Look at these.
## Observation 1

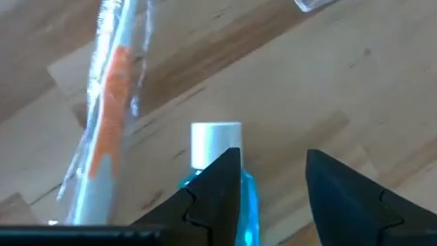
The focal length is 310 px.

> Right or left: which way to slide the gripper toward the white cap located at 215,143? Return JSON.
{"result": "left"}
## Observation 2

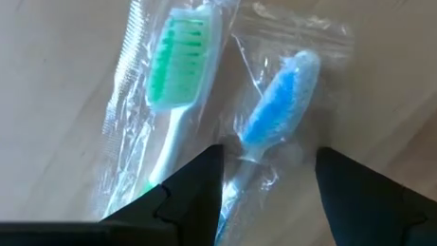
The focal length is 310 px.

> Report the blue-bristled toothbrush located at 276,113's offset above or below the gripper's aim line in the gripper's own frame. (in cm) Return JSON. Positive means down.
{"down_cm": -2.3}
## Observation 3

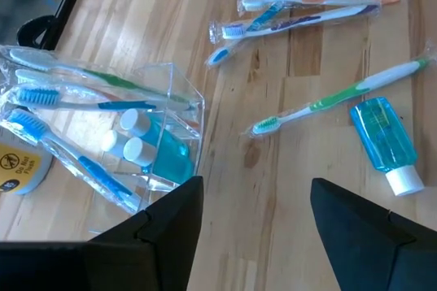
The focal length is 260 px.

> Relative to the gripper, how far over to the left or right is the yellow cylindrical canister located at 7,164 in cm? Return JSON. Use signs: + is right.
{"right_cm": -32.8}
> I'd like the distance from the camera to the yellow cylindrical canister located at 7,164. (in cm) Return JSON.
{"result_cm": 36.7}
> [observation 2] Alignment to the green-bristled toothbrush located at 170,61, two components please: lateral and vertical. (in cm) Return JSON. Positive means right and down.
{"right_cm": -3.0, "down_cm": -3.9}
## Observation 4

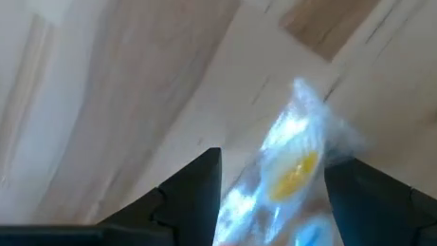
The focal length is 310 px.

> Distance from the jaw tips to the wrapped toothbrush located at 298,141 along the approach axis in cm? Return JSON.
{"result_cm": 0.8}
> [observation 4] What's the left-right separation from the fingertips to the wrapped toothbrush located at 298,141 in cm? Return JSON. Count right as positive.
{"right_cm": 1.1}
